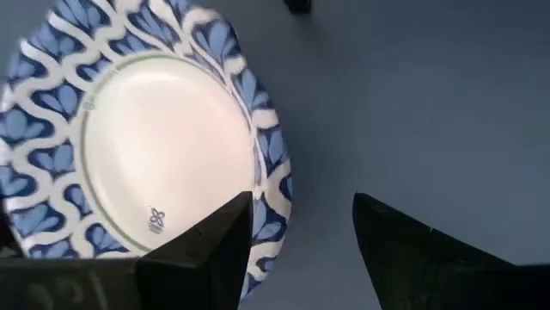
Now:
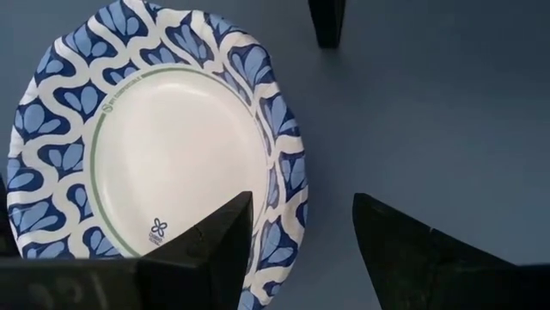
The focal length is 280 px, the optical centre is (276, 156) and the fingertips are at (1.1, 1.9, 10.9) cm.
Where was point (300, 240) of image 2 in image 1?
[288, 214]
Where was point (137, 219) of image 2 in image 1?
[135, 211]
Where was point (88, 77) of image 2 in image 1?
[62, 77]
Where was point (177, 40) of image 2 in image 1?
[141, 26]
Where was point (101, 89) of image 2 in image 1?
[79, 87]
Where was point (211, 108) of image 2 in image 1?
[191, 92]
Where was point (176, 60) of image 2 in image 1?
[146, 47]
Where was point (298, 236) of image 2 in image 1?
[285, 210]
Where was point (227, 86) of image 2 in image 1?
[201, 67]
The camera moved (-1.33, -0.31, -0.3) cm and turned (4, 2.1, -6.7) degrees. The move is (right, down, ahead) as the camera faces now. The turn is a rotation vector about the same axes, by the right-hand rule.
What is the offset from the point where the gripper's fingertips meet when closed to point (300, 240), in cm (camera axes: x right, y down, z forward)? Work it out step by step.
Same point in image 1: (288, 214)
Lens distortion: small
Corrected for the turn = (288, 214) rotated by (-4, -2.1, 6.7) degrees = (270, 235)
Disparity in x = 270 − 300 = -30 px
Pixels from centre = 270 − 276 = -6 px
Depth = (focal length × move right − pixels from centre × move ahead) / disparity = (280 × (-1.33) − (-6) × (-0.3)) / (-30) = (-372.4 − 1.8) / (-30) = -374.2 / (-30) = 12.5 cm
Right of the camera = (x − centre x) × depth / focal length = (300 − 276) × 12.5 / 280 = 1.1 cm
Down from the camera = (y − centre y) × depth / focal length = (240 − 156) × 12.5 / 280 = 3.8 cm
Offset = (right, down, depth) − fingertips = (1.1, 3.8, 12.5) − (1.1, 1.9, 10.9) = (0.0, 1.9, 1.6) cm
If I closed now, would that point be between the fingertips? no
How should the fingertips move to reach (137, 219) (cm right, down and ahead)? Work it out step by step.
Same point in image 1: (135, 211)
Lens distortion: small
Corrected for the turn = (135, 211) rotated by (-4, -2.1, 6.7) degrees = (113, 215)
Disparity in x = 113 − 137 = -24 px
Pixels from centre = 113 − 276 = -163 px
Depth = (focal length × move right − pixels from centre × move ahead) / disparity = (280 × (-1.33) − (-163) × (-0.3)) / (-24) = (-372.4 − 48.9) / (-24) = -421.3 / (-24) = 17.6 cm
Right of the camera = (x − centre x) × depth / focal length = (137 − 276) × 17.6 / 280 = -8.7 cm
Down from the camera = (y − centre y) × depth / focal length = (219 − 156) × 17.6 / 280 = 4.0 cm
Offset = (right, down, depth) − fingertips = (-8.7, 4.0, 17.6) − (1.1, 1.9, 10.9) = (-9.8, 2.1, 6.7) cm
If I closed now, would that point be between the fingertips? no
